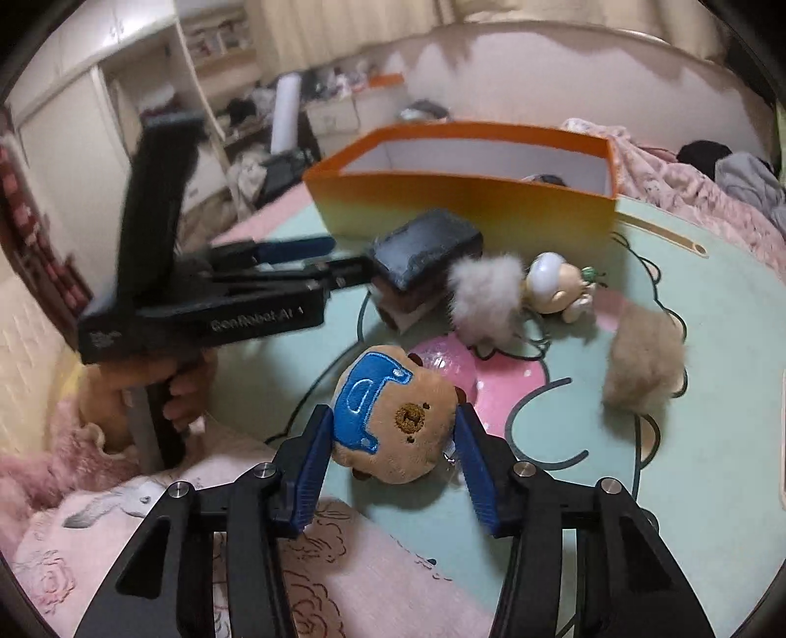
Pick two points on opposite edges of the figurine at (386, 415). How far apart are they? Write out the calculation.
Physical size ≈ 4.9 cm
Endpoints: (334, 393), (447, 441)
Apparent size = √((447 - 334)² + (441 - 393)²) = 123 px
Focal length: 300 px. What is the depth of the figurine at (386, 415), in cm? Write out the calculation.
Distance = focal length × physical size / apparent size = 300 × 4.9 / 123 = 12.0 cm
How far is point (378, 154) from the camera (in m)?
0.293
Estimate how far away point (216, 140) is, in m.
1.341
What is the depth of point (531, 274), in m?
0.142
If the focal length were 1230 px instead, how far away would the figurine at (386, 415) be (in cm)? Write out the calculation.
Distance = focal length × physical size / apparent size = 1230 × 4.9 / 123 = 49.0 cm
